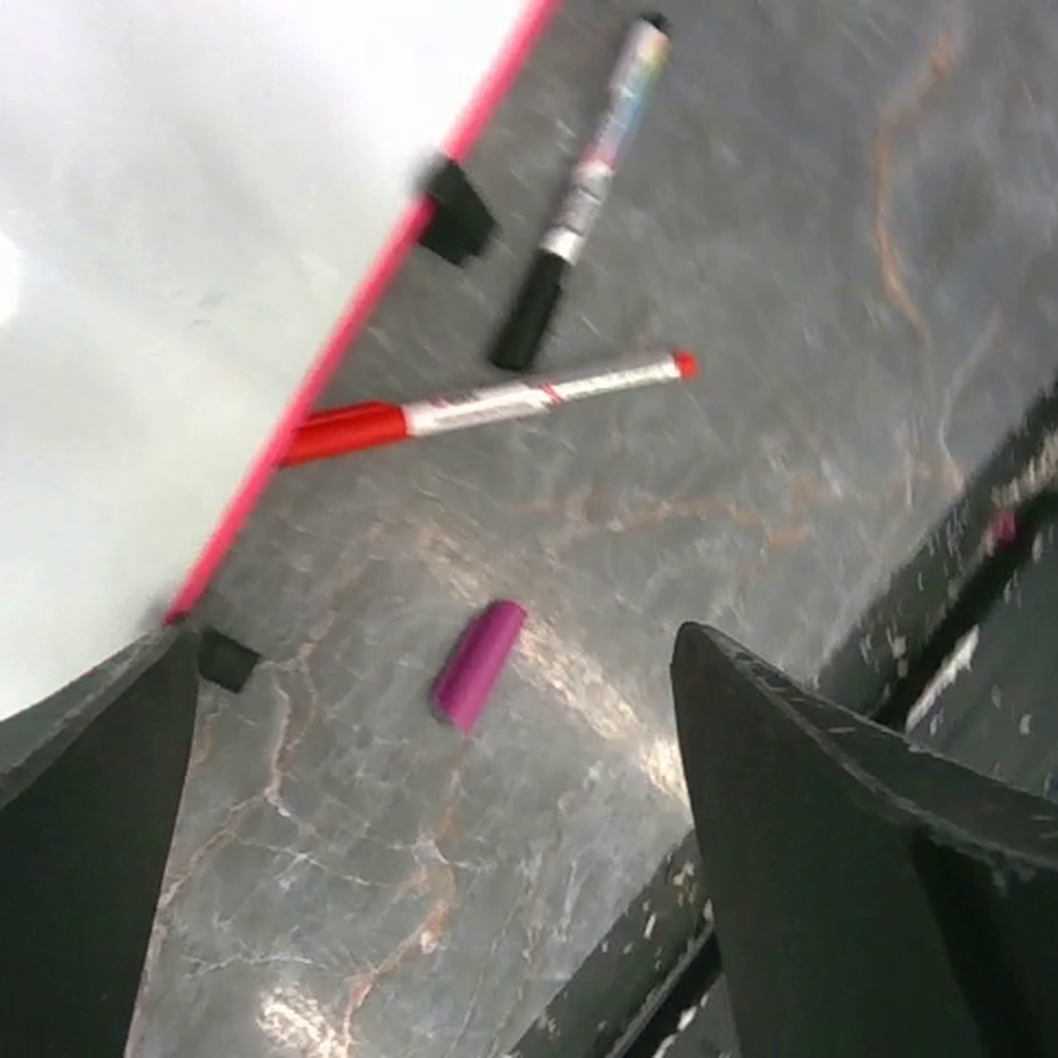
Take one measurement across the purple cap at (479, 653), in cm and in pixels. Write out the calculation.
Physical size ≈ 4.2 cm
Edge pixels: (445, 721), (508, 599)
Size in the image = √((508 - 445)² + (721 - 599)²) = 137 px
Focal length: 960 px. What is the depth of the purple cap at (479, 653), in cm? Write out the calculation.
Distance from the camera = focal length × physical size / size in the image = 960 × 4.2 / 137 = 29.4 cm
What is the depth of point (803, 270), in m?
0.343
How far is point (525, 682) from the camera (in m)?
0.305
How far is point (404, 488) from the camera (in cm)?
30.2
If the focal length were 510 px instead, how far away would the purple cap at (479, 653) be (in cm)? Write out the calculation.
Distance from the camera = focal length × physical size / size in the image = 510 × 4.2 / 137 = 15.6 cm
